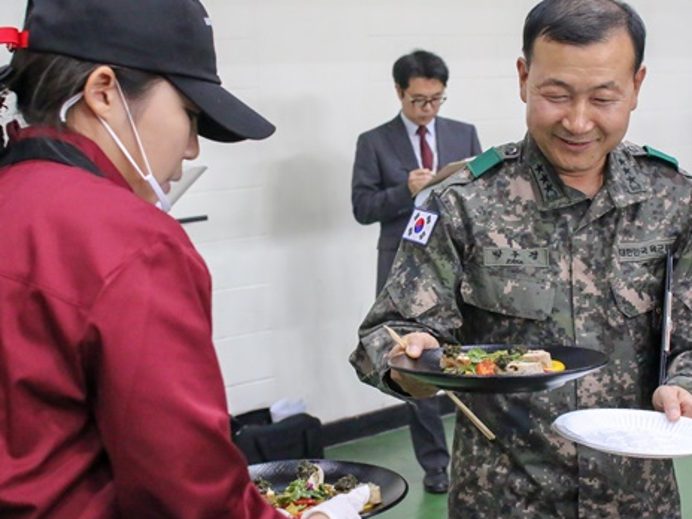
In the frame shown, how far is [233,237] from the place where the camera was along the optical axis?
4824 millimetres

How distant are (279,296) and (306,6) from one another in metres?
1.28

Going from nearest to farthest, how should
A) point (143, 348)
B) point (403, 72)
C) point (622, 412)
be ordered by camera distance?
point (143, 348)
point (622, 412)
point (403, 72)

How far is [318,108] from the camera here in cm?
498

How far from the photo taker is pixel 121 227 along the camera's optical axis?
1183 millimetres

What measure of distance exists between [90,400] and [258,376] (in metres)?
3.82

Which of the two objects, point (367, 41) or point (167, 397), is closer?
point (167, 397)

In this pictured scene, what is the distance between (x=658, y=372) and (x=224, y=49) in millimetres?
3107

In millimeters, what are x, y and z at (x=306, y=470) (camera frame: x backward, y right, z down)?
(-2547, -89, 478)

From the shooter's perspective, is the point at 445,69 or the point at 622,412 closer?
the point at 622,412

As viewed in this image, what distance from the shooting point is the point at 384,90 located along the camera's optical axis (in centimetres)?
519

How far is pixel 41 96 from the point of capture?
132 centimetres

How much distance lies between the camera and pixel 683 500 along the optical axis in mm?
4436

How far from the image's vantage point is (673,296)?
194 centimetres

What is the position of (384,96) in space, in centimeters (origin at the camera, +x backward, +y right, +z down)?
(-519, 18, -76)

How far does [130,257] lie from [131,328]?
7cm

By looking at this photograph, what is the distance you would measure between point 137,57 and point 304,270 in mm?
3812

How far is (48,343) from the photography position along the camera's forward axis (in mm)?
1163

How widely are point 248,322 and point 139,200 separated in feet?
12.2

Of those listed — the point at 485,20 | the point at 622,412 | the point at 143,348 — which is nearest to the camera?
the point at 143,348

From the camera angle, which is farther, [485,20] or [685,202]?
[485,20]

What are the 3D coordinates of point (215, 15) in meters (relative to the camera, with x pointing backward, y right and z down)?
(-4.62, -0.54, -1.01)

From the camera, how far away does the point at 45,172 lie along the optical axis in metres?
1.25
